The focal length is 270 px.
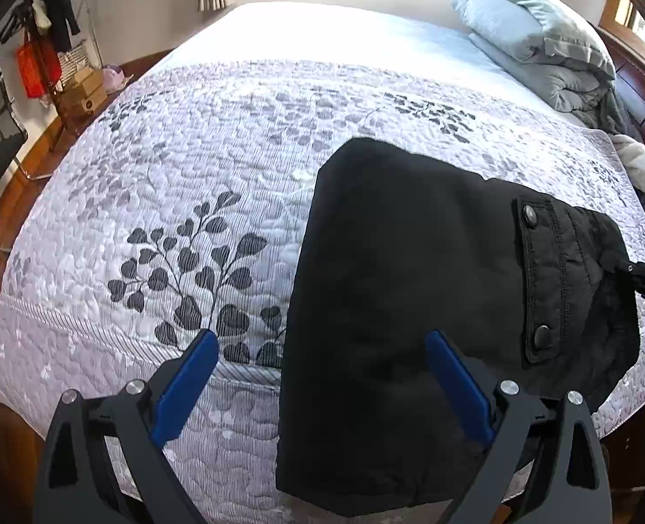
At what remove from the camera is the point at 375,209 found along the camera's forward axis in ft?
0.476

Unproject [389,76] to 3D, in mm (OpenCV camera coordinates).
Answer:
(146, -406, 474)

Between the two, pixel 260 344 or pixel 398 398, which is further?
pixel 260 344

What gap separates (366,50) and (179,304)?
2.487 ft

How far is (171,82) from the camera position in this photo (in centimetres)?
41.6

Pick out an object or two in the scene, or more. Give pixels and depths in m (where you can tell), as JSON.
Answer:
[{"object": "white leaf-patterned quilt", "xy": [189, 191], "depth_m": 0.259}, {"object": "duvet", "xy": [540, 51]}]

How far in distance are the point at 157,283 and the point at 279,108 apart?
301 mm

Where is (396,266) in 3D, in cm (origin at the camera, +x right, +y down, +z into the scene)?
(3.7, 0.2, 13.1)

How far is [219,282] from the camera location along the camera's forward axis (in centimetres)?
21.2

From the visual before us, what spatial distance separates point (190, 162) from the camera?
0.917 ft

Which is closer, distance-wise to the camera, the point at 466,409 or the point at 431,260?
the point at 466,409

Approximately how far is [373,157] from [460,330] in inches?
4.67

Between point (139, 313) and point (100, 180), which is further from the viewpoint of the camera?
point (100, 180)

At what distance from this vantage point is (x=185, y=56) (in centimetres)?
51.6

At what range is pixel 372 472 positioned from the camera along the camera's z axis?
9.5 centimetres

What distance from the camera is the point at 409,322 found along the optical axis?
12.0cm

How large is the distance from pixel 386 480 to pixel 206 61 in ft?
2.544

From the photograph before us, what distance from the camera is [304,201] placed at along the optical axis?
26.0 cm
